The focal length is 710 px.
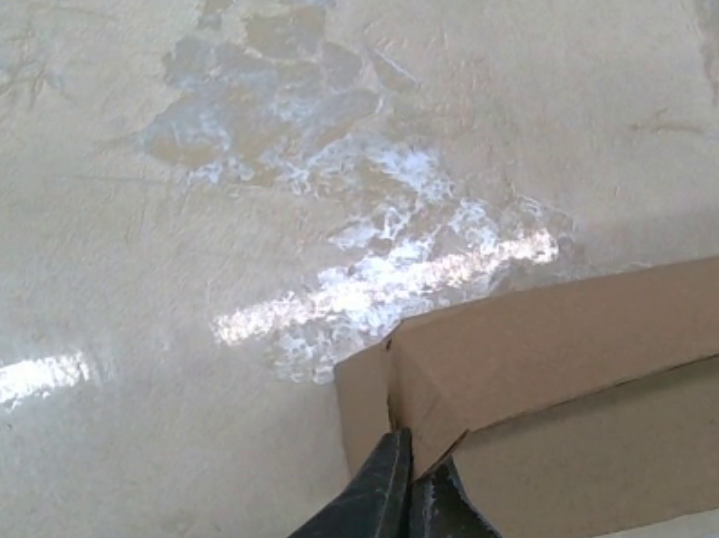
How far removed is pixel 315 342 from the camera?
0.24 meters

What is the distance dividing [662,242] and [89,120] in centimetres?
21.2

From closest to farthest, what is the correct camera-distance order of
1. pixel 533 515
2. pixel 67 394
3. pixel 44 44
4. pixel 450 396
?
1. pixel 450 396
2. pixel 533 515
3. pixel 67 394
4. pixel 44 44

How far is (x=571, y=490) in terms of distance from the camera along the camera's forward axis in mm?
169

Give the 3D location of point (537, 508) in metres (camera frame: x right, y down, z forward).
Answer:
(0.044, 0.059, 0.165)

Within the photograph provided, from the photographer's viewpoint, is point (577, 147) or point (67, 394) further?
point (577, 147)

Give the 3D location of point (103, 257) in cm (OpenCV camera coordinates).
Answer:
(-8.1, -0.3, 24.0)

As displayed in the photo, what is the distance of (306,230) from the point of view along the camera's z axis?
251 mm

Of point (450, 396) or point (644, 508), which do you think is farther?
point (644, 508)

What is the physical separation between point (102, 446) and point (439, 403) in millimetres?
141

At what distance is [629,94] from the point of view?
281 mm

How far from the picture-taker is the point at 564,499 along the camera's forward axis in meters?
0.17

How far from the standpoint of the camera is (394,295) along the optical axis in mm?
251

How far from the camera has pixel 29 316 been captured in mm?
233

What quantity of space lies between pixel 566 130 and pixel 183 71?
14.2 cm

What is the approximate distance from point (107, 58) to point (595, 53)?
0.18 meters

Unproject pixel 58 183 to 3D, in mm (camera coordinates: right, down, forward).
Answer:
(-95, -27, 243)

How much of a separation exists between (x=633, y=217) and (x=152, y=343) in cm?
18.3

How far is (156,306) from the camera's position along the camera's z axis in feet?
0.78

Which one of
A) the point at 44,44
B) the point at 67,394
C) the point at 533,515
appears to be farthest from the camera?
the point at 44,44

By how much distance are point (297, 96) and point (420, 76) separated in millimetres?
46

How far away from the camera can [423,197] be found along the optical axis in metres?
0.26

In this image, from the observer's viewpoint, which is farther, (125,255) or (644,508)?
(125,255)
